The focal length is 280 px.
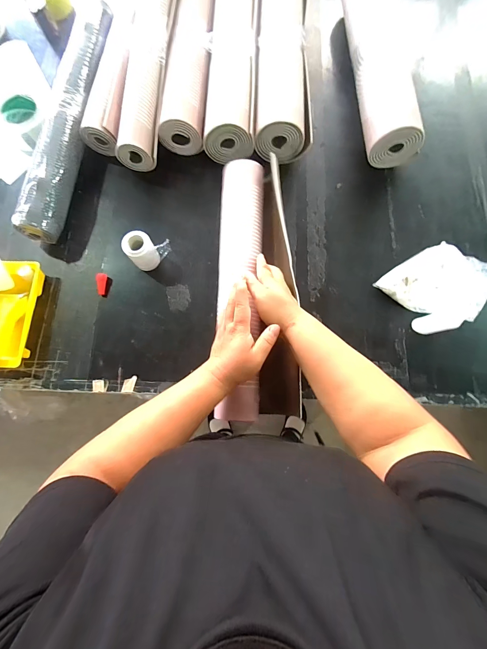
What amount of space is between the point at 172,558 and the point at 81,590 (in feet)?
0.168

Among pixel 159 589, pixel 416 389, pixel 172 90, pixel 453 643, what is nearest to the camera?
pixel 453 643

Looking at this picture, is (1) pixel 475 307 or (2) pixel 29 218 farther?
(2) pixel 29 218

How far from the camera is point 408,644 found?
13.6 centimetres

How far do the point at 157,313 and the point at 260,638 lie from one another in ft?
1.587

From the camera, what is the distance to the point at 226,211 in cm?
55.0

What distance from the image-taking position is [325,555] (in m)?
0.176

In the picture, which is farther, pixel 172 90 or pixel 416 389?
pixel 172 90

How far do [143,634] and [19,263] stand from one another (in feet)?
2.026

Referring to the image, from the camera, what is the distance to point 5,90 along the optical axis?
67.2cm

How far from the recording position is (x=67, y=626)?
0.476ft

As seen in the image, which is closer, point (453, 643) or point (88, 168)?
point (453, 643)

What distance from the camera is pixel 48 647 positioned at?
0.137 m

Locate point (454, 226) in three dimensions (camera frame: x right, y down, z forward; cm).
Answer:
(45.9, -21.4, 60.8)

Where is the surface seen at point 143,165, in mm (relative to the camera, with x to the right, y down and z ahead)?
(-217, -345, 607)

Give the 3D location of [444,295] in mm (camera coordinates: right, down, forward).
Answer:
(352, -51, 489)

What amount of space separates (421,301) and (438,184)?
0.320 meters

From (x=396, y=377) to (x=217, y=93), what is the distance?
0.687 meters

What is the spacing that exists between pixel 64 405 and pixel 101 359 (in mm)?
1140

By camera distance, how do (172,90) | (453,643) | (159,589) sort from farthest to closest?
1. (172,90)
2. (159,589)
3. (453,643)

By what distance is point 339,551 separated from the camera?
180 mm

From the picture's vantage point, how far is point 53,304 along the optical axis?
56.9 cm

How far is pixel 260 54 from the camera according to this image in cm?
61.3
